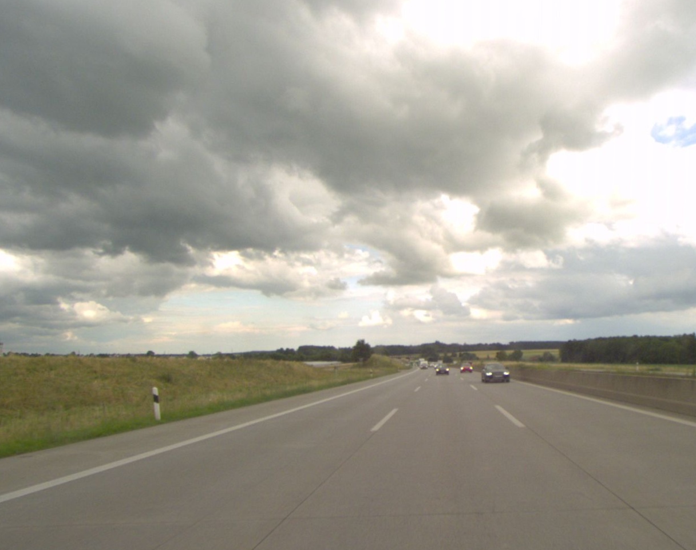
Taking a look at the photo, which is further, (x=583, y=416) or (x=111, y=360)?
(x=111, y=360)

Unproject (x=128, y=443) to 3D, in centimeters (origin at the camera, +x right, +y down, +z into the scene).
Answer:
(-500, 401, 1292)

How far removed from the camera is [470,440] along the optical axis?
10.1m

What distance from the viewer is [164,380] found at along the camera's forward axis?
56287mm

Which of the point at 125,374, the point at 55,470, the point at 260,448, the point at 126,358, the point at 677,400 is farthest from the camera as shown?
the point at 126,358

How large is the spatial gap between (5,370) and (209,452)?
119ft

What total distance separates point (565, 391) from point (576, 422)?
1259cm

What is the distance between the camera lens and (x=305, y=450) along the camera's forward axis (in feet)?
34.0

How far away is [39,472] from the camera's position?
9.73 meters

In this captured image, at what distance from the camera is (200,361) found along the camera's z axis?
245ft

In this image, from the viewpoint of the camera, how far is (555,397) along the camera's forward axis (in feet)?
65.2

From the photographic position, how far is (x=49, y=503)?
23.7 feet

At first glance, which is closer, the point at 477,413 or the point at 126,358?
the point at 477,413

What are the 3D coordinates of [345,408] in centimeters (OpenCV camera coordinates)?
(4, 510, 1988)

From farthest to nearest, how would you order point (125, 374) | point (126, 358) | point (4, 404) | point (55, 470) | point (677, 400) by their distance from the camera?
point (126, 358), point (125, 374), point (4, 404), point (677, 400), point (55, 470)

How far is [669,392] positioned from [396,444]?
8.37 m

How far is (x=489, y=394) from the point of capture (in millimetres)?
23721

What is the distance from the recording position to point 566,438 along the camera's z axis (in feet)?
31.4

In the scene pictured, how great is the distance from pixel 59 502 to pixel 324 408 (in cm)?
1327

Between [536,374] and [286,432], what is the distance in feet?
82.6

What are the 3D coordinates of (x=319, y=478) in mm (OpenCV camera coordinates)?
(-393, 3005, 7563)

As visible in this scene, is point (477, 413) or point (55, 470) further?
point (477, 413)

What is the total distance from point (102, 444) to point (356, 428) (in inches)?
232
